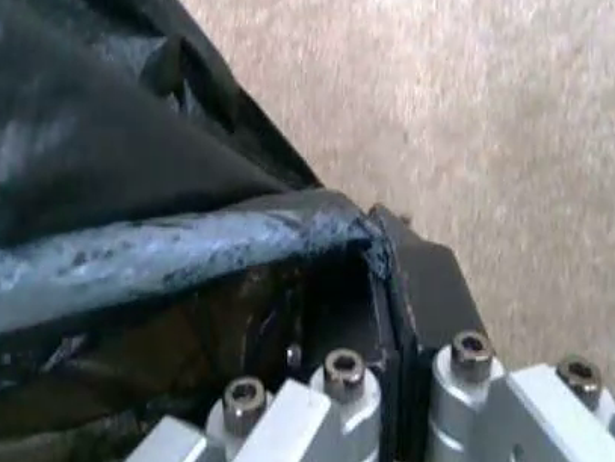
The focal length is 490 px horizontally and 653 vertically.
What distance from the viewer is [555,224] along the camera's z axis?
11.41 inches

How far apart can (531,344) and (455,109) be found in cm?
12.9

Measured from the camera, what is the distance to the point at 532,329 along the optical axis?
268 mm

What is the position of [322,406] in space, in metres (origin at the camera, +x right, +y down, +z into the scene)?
(0.002, 0.021, 0.079)

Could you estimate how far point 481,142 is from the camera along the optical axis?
31.9cm

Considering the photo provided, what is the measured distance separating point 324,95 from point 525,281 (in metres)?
0.165

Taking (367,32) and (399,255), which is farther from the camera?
(367,32)

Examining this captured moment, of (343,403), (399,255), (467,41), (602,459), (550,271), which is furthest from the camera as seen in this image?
(467,41)

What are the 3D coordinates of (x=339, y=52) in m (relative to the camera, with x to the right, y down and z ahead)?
(0.023, -0.100, 0.367)

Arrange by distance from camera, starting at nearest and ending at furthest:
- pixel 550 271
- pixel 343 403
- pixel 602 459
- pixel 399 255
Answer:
pixel 602 459 → pixel 343 403 → pixel 399 255 → pixel 550 271

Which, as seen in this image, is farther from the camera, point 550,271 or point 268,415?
point 550,271

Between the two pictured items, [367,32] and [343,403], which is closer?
[343,403]

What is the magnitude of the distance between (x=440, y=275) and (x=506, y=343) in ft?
0.589

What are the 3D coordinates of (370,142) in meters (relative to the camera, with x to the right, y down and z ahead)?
(0.043, -0.045, 0.333)

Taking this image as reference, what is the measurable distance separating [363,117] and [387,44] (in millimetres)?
52

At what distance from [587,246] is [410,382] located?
0.234 m

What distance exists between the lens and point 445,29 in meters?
0.358

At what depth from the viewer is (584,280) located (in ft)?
0.899

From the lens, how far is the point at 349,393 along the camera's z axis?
87 mm

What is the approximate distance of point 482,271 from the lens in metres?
0.285

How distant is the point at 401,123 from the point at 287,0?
0.423 ft

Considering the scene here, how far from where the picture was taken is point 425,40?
35.8 cm

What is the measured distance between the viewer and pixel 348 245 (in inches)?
4.50
